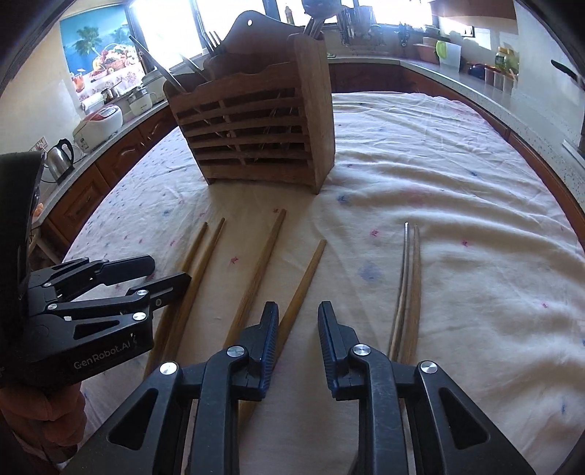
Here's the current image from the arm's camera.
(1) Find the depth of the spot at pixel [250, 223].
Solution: Roughly 18.7 cm.
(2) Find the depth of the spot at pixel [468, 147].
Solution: Roughly 22.0 cm.
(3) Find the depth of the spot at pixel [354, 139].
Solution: Roughly 25.7 cm.
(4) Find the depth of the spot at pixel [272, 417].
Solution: Roughly 9.4 cm.
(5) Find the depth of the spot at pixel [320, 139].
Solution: Roughly 17.2 cm.
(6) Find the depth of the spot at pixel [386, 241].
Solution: Roughly 15.2 cm.
